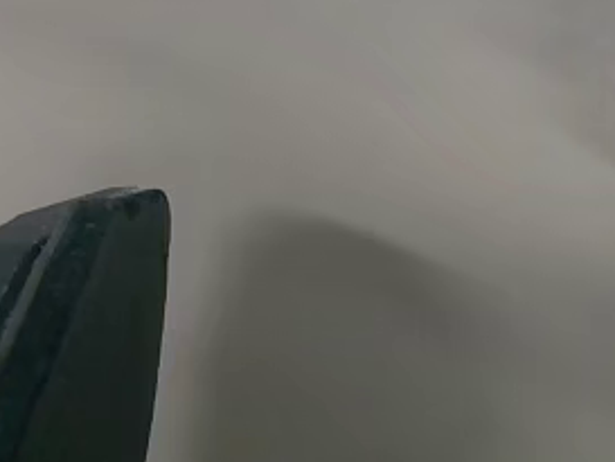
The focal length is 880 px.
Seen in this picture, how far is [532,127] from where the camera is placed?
0.128 metres

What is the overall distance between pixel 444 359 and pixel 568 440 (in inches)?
0.67

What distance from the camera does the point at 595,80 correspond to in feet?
0.437

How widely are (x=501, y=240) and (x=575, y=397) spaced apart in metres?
0.024

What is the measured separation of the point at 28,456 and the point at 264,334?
4.9 cm

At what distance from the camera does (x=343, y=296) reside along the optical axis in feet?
0.373

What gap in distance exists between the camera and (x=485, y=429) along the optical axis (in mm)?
103

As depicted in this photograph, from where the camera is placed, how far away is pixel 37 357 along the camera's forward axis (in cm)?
6.7

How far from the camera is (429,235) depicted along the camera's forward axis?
4.66 inches

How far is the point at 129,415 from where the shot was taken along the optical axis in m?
0.085

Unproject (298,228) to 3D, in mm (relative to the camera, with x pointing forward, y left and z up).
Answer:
(120, 1, 0)

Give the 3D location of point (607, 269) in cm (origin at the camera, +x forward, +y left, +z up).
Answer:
(11.5, -4.0, -0.5)

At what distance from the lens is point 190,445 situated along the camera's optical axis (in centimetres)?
10.3

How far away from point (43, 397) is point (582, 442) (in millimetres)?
62

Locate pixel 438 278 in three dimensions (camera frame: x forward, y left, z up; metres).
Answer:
(0.114, -0.017, -0.006)

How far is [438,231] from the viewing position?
11.8 cm

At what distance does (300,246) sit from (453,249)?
0.020 metres
